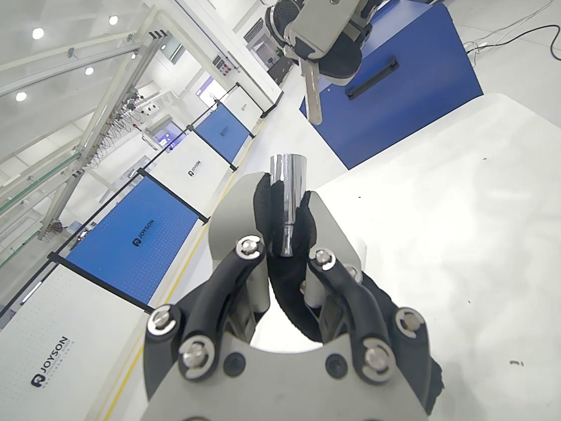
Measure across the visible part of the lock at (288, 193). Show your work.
Actual span ≈ 5.2 cm
Endpoints: (288, 153), (288, 256)
Span in the image = 256 − 153 = 103 px
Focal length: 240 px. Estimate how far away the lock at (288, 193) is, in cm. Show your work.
Depth = focal length × actual span ÷ span in the image = 240 × 5.2 ÷ 103 = 12.1 cm
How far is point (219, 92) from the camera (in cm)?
630.3
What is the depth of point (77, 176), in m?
4.939
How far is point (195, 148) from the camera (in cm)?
420.3
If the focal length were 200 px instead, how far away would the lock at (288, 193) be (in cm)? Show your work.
Depth = focal length × actual span ÷ span in the image = 200 × 5.2 ÷ 103 = 10.1 cm
